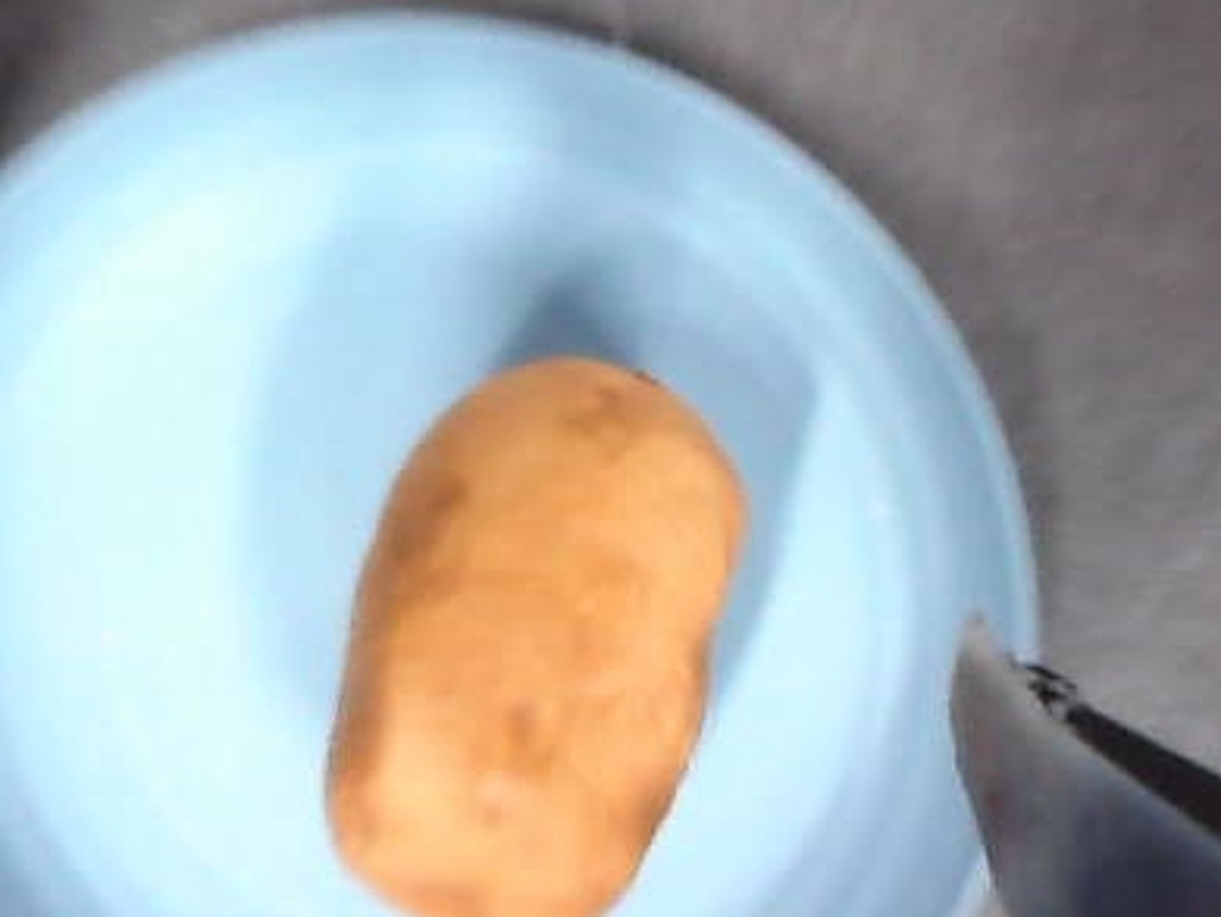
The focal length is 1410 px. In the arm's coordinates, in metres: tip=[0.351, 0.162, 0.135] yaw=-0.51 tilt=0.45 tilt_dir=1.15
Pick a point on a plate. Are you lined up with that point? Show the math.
Plate: pixel (142, 395)
Spot straight below the gripper: (489, 631)
Gap right in the image ~ -0.063 m
Gap up in the image ~ 0.037 m
Image right, in the arm's axes = (cos(yaw), sin(yaw)) = (cos(-0.51), sin(-0.51)) = (0.873, -0.488)
Image up, in the arm's axes = (-sin(yaw), cos(yaw)) = (0.488, 0.873)
Move = gap right * image right + gap up * image up = -0.063 * (0.873, -0.488) + 0.037 * (0.488, 0.873) = (-0.037, 0.063) m
New position = tip + move = (0.351, 0.162) + (-0.037, 0.063) = (0.314, 0.225) m
Distance to move = sqrt((-0.037)**2 + 0.063**2) = 0.073 m
Lined up (within 0.02 m)? 0.073 >= 0.02, so no
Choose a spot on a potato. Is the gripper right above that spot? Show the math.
Potato: pixel (546, 583)
Spot straight below the gripper: (489, 631)
Gap right in the image ~ 0.009 m
Gap up in the image ~ 0.007 m
Image right, in the arm's axes = (cos(yaw), sin(yaw)) = (cos(-0.51), sin(-0.51)) = (0.873, -0.488)
Image up, in the arm's axes = (-sin(yaw), cos(yaw)) = (0.488, 0.873)
Move = gap right * image right + gap up * image up = 0.009 * (0.873, -0.488) + 0.007 * (0.488, 0.873) = (0.011, 0.002) m
New position = tip + move = (0.351, 0.162) + (0.011, 0.002) = (0.362, 0.164) m
Distance to move = sqrt(0.011**2 + 0.002**2) = 0.011 m
Lined up (within 0.02 m)? 0.011 < 0.02, so yes
